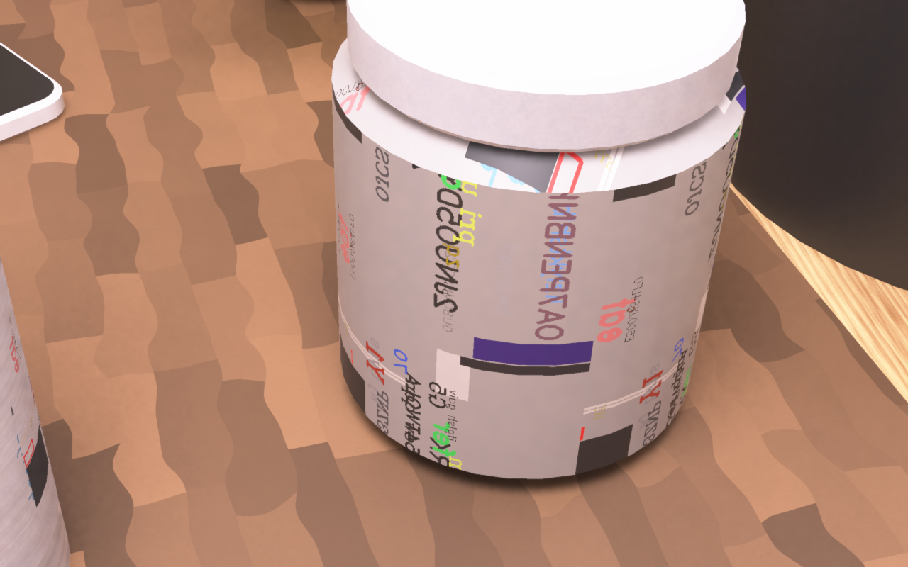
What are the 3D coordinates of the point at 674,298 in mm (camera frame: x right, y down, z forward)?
(44, 3, 254)

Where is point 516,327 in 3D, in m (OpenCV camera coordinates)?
(0.012, 0.009, 0.245)

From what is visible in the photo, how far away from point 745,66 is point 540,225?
0.148 m

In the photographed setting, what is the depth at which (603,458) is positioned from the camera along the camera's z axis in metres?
0.273

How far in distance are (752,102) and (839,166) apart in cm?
3.4

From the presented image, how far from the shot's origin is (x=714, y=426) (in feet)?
0.965

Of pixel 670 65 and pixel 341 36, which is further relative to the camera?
pixel 341 36

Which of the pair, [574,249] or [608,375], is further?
[608,375]

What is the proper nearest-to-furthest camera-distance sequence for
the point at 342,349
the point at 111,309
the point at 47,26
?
the point at 342,349, the point at 111,309, the point at 47,26

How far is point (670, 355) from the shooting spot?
266 millimetres

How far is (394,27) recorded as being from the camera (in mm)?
228

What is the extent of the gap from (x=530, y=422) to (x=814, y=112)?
0.416 ft

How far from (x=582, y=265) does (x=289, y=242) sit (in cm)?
12.7

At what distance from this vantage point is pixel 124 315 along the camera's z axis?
0.317m

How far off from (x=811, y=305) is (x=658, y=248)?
10.5 centimetres

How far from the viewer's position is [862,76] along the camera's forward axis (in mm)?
313

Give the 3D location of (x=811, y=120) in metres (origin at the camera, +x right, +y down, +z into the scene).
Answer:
(0.093, -0.042, 0.332)

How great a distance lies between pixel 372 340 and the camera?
0.267 m

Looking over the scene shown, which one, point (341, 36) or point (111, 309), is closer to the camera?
point (111, 309)

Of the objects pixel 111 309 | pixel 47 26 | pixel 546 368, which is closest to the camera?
pixel 546 368

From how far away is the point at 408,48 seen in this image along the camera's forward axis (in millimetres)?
224

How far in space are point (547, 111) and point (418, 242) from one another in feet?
0.126

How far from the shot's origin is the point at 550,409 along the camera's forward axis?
25.9 centimetres
